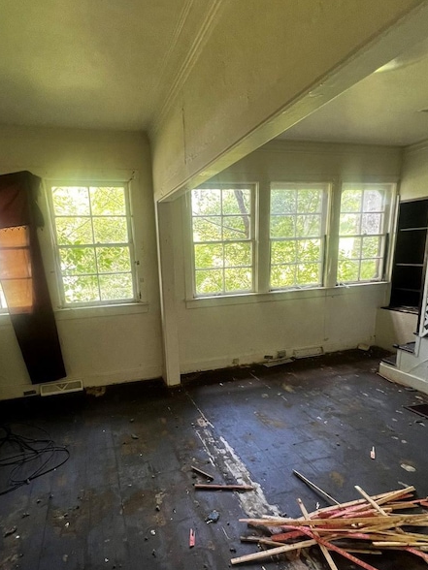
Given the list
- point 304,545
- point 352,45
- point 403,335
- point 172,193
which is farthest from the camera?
point 403,335

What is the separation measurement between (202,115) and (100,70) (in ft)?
2.93

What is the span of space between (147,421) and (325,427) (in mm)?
1562

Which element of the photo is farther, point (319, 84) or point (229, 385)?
point (229, 385)

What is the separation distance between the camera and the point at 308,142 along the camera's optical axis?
13.8 ft

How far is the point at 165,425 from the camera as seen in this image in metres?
2.67

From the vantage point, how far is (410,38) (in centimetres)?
91

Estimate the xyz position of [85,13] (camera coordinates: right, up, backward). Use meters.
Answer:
(-0.65, 1.32, -1.76)

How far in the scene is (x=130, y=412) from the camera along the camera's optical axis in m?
2.90

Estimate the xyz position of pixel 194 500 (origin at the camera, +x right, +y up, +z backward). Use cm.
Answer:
(-12, -136, -181)

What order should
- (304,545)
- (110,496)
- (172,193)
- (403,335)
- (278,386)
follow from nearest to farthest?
1. (304,545)
2. (110,496)
3. (172,193)
4. (278,386)
5. (403,335)

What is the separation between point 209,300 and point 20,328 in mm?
2078

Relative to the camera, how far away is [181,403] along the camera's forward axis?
3076mm

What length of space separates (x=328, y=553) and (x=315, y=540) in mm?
74

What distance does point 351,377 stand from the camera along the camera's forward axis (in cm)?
370

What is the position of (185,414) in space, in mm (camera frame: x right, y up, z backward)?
(-274, -1247, -2864)

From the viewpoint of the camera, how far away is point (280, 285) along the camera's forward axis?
14.1ft

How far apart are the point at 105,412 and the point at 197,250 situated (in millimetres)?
2061

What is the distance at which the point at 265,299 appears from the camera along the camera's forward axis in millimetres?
4152

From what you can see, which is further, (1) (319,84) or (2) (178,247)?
(2) (178,247)

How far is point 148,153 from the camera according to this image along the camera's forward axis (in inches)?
139

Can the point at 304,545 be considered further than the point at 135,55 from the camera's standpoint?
No

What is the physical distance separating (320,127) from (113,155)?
2.15 m
